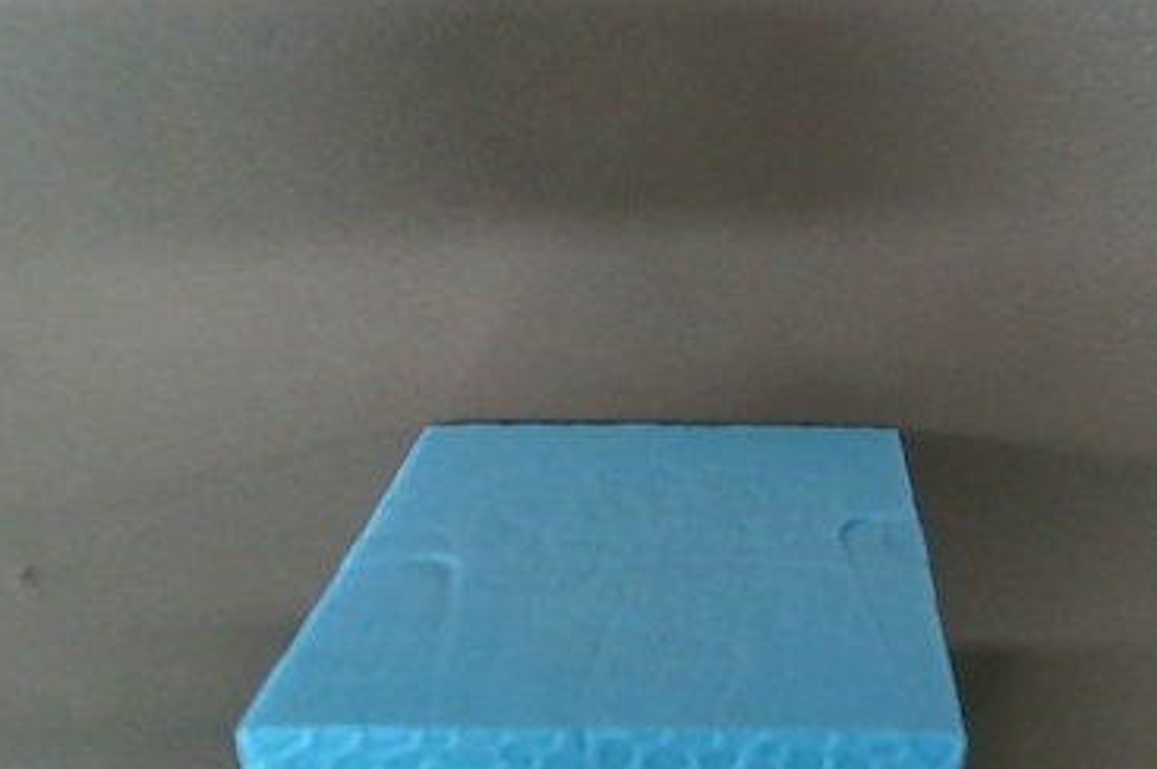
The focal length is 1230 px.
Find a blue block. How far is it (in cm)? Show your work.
Pixel: (606, 748)
Opposite edges: (241, 737), (963, 737)
Apparent span = 963 - 241 = 722 px
Actual span ≈ 6.0 cm
Distance from the camera = focal length * actual span / apparent span = 1230 * 6.0 / 722 = 10.2 cm
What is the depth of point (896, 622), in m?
0.12
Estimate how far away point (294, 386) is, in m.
0.15
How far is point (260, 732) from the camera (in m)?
0.10
